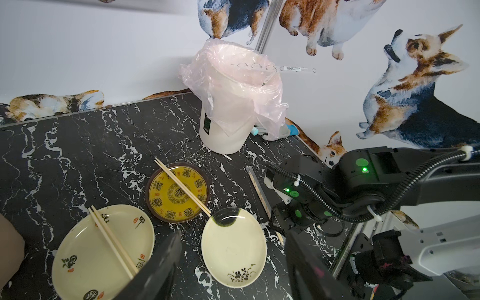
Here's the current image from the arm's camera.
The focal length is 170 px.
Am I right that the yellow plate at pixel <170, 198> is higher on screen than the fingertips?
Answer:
Yes.
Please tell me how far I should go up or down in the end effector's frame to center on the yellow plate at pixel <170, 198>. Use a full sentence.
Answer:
The up/down move of the end effector in its own frame that lines it up with the yellow plate at pixel <170, 198> is 19.4 centimeters down.
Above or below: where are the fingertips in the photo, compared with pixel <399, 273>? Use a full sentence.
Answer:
The fingertips appear above pixel <399, 273> in the photo.
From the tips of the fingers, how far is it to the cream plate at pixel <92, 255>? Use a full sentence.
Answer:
The cream plate at pixel <92, 255> is located 34.6 centimeters from the end effector's fingertips.
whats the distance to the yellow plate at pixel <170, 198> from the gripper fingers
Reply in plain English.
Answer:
Straight-line range from the fingertips to the yellow plate at pixel <170, 198>: 34.5 centimeters.
